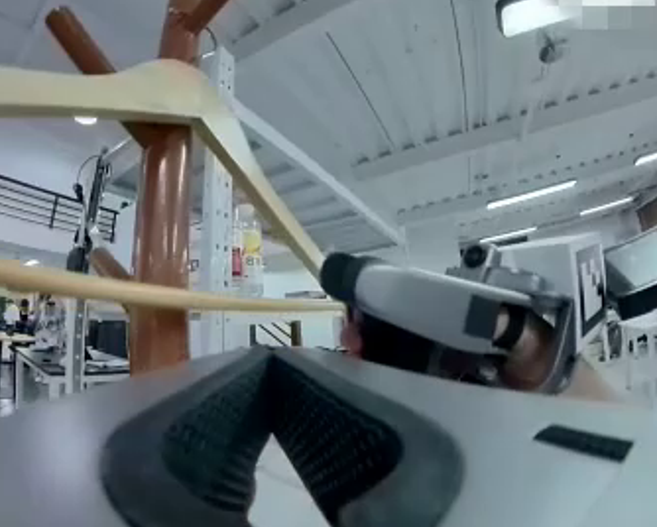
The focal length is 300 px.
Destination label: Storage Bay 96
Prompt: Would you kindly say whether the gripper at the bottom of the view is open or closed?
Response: The gripper nearest the camera looks mostly closed, with its two dark textured fingers meeting at the far end.

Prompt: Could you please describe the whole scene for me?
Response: A pale hanger is beside a glossy brown stand with angled pegs, and another gripper-like device is on the right. The camera's own grey gripper with dark textured fingers fills the bottom of the view. Behind them is a large indoor space with a white ceiling, strip lights, metal uprights and some bottles.

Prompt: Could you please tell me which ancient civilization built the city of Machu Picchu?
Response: Machu Picchu was built by the Inca civilization.

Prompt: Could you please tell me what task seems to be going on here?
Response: It looks like a clothes hanger is being hung on, or taken off, a brown wooden coat stand.

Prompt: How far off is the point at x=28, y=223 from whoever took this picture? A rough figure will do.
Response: 10 ft

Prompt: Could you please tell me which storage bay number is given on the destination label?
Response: The label gives Storage Bay 96.

